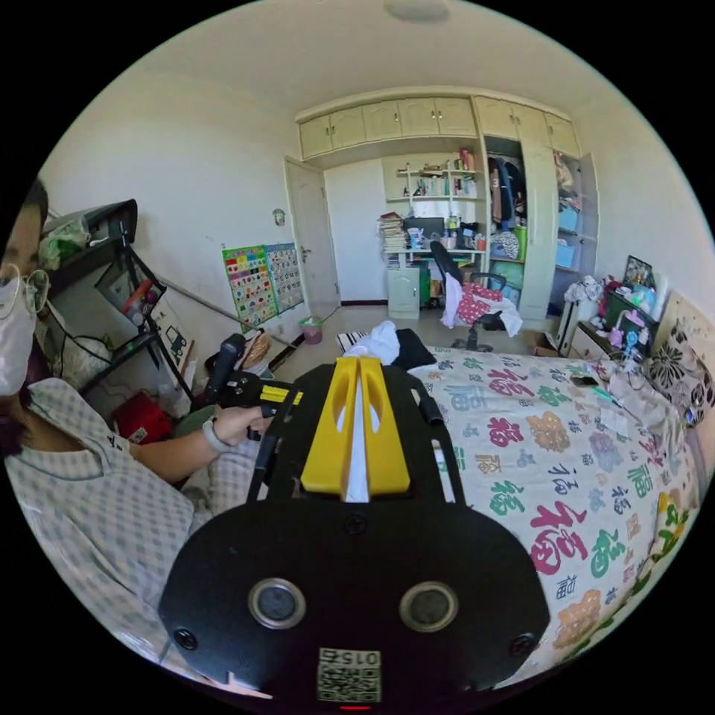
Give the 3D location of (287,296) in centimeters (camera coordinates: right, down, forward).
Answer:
(-75.4, -72.2, 209.3)

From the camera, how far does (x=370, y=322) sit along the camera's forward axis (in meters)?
2.635

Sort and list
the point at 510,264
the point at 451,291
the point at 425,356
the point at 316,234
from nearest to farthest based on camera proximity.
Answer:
the point at 425,356
the point at 451,291
the point at 510,264
the point at 316,234

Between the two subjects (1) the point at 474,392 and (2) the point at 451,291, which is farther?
(2) the point at 451,291

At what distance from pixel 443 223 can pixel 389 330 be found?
7.118 feet

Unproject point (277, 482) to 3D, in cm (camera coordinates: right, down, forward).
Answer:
(-2.6, 3.8, 5.8)

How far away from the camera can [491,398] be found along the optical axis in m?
0.704

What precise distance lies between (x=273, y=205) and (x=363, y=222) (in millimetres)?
1313

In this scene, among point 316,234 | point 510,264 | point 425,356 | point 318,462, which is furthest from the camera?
point 316,234

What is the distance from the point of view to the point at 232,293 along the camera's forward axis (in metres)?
1.441

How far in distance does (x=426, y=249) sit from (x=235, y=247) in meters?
1.957

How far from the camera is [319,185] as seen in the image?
223.5cm

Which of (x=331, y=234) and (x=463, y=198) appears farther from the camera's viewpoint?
(x=331, y=234)

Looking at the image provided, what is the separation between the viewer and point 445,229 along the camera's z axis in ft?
7.024

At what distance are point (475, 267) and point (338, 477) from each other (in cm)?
263.6

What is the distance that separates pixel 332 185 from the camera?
233.0 centimetres

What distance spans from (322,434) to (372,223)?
121.78 inches

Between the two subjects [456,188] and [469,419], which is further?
[456,188]

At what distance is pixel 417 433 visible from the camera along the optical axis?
0.075 m

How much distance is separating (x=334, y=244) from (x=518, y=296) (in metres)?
2.575

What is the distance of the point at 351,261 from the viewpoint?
2854mm

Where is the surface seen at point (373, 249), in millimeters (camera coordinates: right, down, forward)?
(212, -1584, 2663)

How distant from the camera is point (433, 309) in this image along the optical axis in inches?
109.47
